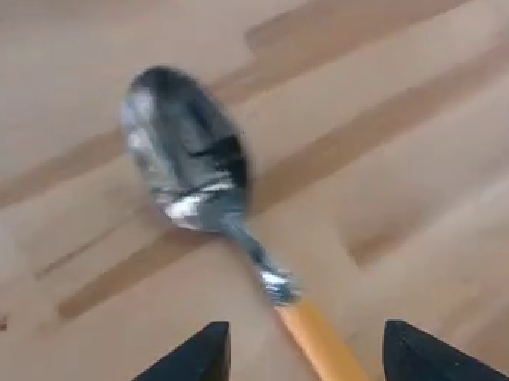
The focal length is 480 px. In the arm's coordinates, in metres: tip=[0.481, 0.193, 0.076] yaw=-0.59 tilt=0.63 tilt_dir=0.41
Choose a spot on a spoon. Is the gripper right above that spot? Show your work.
Spoon: at (183, 134)
Spot straight below the gripper: (219, 345)
Error right in the image ≈ -0.022 m
Error up in the image ≈ 0.073 m
Image right, in the arm's axes = (cos(yaw), sin(yaw)) = (cos(-0.59), sin(-0.59)) = (0.831, -0.556)
Image up, in the arm's axes = (-sin(yaw), cos(yaw)) = (0.556, 0.831)
Move = error right × image right + error up × image up = -0.022 × (0.831, -0.556) + 0.073 × (0.556, 0.831) = (0.022, 0.073) m
Target = tip + move = (0.481, 0.193) + (0.022, 0.073) = (0.503, 0.266) m
Distance to move = √(0.022² + 0.073²) = 0.076 m
Lined up (within 0.02 m)? 0.076 ≥ 0.02, so no
